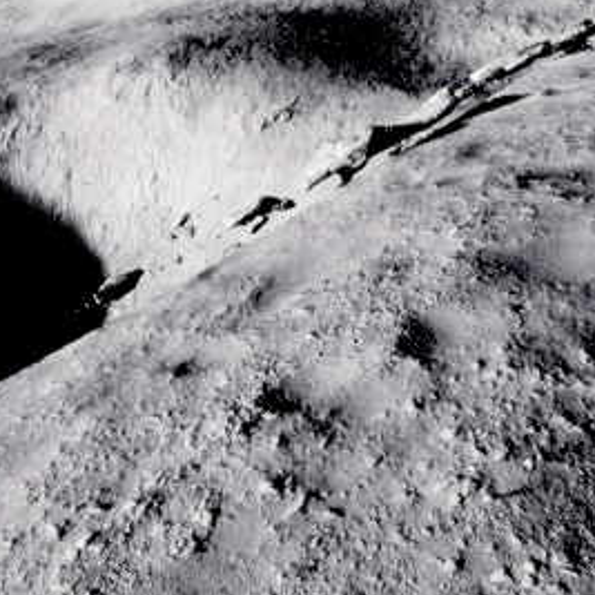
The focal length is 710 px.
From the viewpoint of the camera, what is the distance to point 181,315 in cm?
746

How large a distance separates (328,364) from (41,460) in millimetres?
2094

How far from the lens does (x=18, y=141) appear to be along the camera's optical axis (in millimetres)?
76168

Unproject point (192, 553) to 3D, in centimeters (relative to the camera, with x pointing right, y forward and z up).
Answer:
(-49, 391, -125)

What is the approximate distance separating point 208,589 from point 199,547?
0.30 metres

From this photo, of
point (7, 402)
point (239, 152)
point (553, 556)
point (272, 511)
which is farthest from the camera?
point (239, 152)

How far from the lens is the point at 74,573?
4114mm

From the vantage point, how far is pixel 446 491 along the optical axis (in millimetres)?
3732

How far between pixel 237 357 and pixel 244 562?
234 cm

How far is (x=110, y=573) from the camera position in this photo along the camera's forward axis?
13.1 feet

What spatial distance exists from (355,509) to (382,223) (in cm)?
450

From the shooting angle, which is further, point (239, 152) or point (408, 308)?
point (239, 152)

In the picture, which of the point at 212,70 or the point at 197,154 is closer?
the point at 197,154

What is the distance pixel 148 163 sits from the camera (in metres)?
69.2

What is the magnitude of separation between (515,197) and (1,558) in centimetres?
520

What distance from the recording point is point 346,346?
5334 millimetres

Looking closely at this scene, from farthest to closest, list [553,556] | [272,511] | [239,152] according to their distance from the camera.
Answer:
[239,152]
[272,511]
[553,556]

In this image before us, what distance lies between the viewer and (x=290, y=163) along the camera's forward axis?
5912cm

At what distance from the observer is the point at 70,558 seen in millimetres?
4257

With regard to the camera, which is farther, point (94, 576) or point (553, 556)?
point (94, 576)

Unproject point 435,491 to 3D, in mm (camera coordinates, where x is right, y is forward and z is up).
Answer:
(727, 3757, -974)

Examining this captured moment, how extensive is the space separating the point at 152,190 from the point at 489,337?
64942mm

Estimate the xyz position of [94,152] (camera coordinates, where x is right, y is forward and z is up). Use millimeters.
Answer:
(-19587, 72602, 14692)
